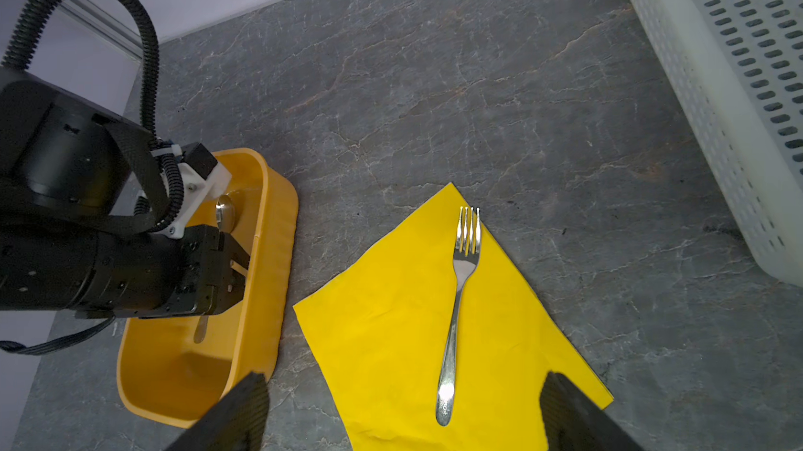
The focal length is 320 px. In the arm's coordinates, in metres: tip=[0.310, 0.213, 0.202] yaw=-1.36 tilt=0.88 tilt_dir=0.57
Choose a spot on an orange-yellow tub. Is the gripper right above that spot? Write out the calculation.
Orange-yellow tub: pixel (278, 249)
Where the gripper would land: (491, 351)
Offset right in the picture ≈ -0.200 m
Offset up in the picture ≈ 0.089 m
Picture right, in the arm's axes = (cos(yaw), sin(yaw)) = (cos(-1.36), sin(-1.36)) = (0.209, -0.978)
Picture up, in the arm's axes = (-sin(yaw), cos(yaw)) = (0.978, 0.209)
Move = offset right × picture right + offset up × picture up = -0.200 × (0.209, -0.978) + 0.089 × (0.978, 0.209) = (0.045, 0.214) m
New position = tip + move = (0.310, 0.213) + (0.045, 0.214) = (0.355, 0.427) m
Length of the move = √(0.045² + 0.214²) = 0.219 m
Lined up (within 0.02 m)? 0.219 ≥ 0.02, so no
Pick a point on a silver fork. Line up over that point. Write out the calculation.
Silver fork: pixel (456, 319)
Where the gripper would land: (491, 351)
Offset right in the picture ≈ -0.026 m
Offset up in the picture ≈ 0.022 m
Picture right, in the arm's axes = (cos(yaw), sin(yaw)) = (cos(-1.36), sin(-1.36)) = (0.209, -0.978)
Picture up, in the arm's axes = (-sin(yaw), cos(yaw)) = (0.978, 0.209)
Move = offset right × picture right + offset up × picture up = -0.026 × (0.209, -0.978) + 0.022 × (0.978, 0.209) = (0.016, 0.030) m
New position = tip + move = (0.310, 0.213) + (0.016, 0.030) = (0.326, 0.243) m
Length of the move = √(0.016² + 0.030²) = 0.034 m
Lined up before moving (within 0.02 m)? 0.034 ≥ 0.02, so no
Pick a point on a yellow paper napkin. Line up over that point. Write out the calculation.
Yellow paper napkin: pixel (387, 339)
Where the gripper would land: (491, 351)
Offset right in the picture ≈ -0.091 m
Offset up in the picture ≈ 0.008 m
Picture right, in the arm's axes = (cos(yaw), sin(yaw)) = (cos(-1.36), sin(-1.36)) = (0.209, -0.978)
Picture up, in the arm's axes = (-sin(yaw), cos(yaw)) = (0.978, 0.209)
Move = offset right × picture right + offset up × picture up = -0.091 × (0.209, -0.978) + 0.008 × (0.978, 0.209) = (-0.011, 0.091) m
New position = tip + move = (0.310, 0.213) + (-0.011, 0.091) = (0.299, 0.304) m
Length of the move = √((-0.011)² + 0.091²) = 0.092 m
Lined up before moving (within 0.02 m)? 0.092 ≥ 0.02, so no
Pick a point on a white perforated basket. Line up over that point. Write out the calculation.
White perforated basket: pixel (759, 80)
Where the gripper would land: (491, 351)
Offset right in the picture ≈ 0.210 m
Offset up in the picture ≈ 0.173 m
Picture right, in the arm's axes = (cos(yaw), sin(yaw)) = (cos(-1.36), sin(-1.36)) = (0.209, -0.978)
Picture up, in the arm's axes = (-sin(yaw), cos(yaw)) = (0.978, 0.209)
Move = offset right × picture right + offset up × picture up = 0.210 × (0.209, -0.978) + 0.173 × (0.978, 0.209) = (0.213, -0.169) m
New position = tip + move = (0.310, 0.213) + (0.213, -0.169) = (0.523, 0.044) m
Length of the move = √(0.213² + (-0.169)²) = 0.272 m
Lined up before moving (within 0.02 m)? 0.272 ≥ 0.02, so no
